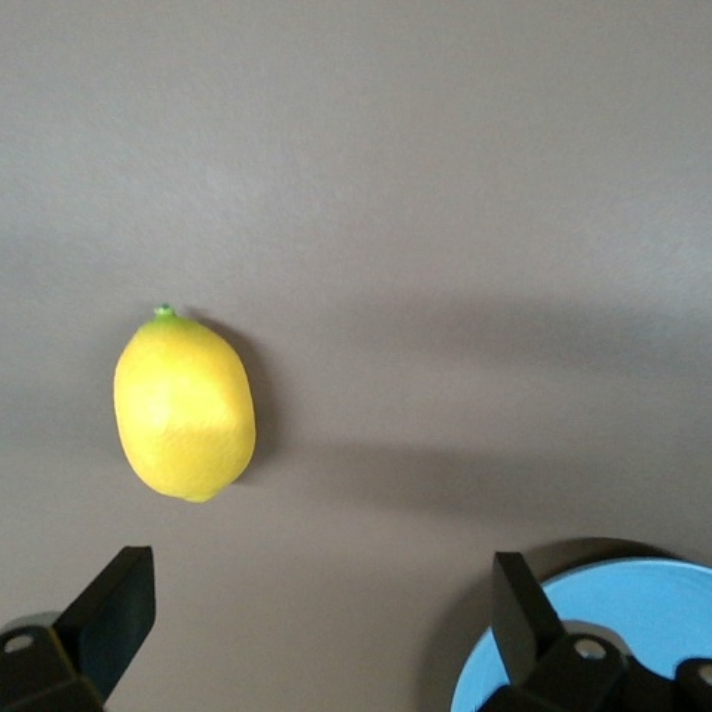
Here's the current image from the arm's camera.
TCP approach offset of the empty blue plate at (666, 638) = 14 centimeters.
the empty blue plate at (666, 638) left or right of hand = Right.
